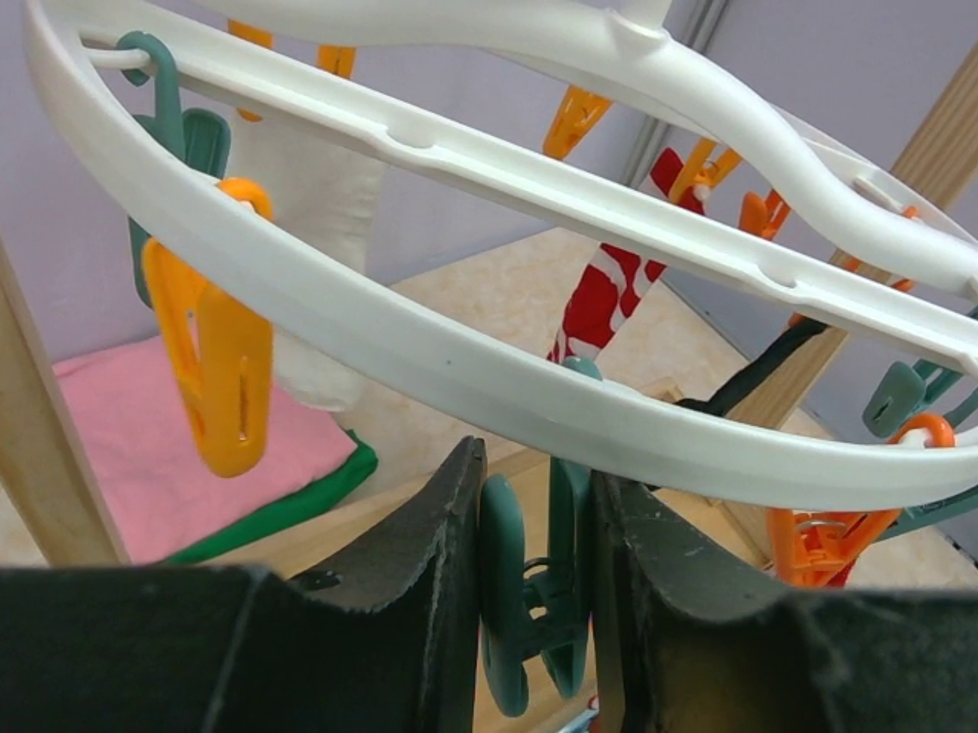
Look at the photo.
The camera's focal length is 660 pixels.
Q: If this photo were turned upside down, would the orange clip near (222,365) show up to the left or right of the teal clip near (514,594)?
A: right
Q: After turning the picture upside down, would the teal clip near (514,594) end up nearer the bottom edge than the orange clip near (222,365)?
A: no
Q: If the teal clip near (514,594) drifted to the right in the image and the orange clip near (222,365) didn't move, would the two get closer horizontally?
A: no
